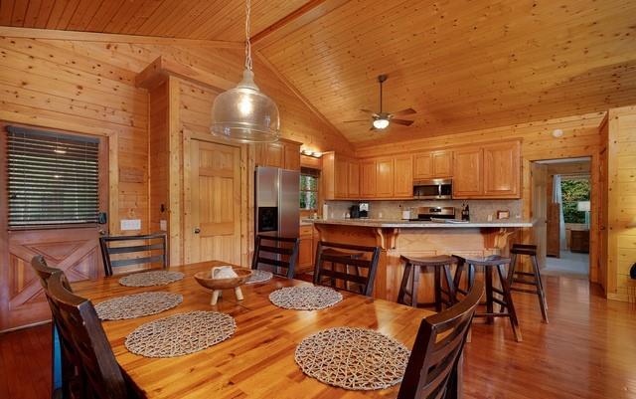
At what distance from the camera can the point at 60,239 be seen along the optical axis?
3.02 metres

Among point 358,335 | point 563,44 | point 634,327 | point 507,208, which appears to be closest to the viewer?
point 358,335

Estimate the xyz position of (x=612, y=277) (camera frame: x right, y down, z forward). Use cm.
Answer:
(385, 101, 367)

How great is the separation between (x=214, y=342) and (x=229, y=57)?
14.5ft

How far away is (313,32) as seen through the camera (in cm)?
414

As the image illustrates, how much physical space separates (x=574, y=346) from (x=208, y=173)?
4.25m

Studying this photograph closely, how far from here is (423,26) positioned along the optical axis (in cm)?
362

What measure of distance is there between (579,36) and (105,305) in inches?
204

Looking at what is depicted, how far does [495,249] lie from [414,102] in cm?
291

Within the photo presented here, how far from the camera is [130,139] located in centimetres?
355

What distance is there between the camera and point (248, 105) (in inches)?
70.1

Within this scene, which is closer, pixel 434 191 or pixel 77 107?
pixel 77 107

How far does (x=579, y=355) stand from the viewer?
91.0 inches

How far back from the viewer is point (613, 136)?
370 cm

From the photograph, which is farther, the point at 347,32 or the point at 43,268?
the point at 347,32

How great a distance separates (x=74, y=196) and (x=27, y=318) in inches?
50.6

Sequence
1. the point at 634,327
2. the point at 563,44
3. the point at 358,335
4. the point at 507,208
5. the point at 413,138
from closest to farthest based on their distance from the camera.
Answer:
the point at 358,335 < the point at 634,327 < the point at 563,44 < the point at 507,208 < the point at 413,138

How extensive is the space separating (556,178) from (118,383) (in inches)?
369

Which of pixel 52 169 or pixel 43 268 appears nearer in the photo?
pixel 43 268

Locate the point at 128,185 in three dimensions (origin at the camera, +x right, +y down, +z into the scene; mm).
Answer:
(-2382, -175, 3535)

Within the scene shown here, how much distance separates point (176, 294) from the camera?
5.06ft

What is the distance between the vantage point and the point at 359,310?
1.31m

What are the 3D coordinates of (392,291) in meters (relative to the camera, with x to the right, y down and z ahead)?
(0.79, 0.98, 3.01)
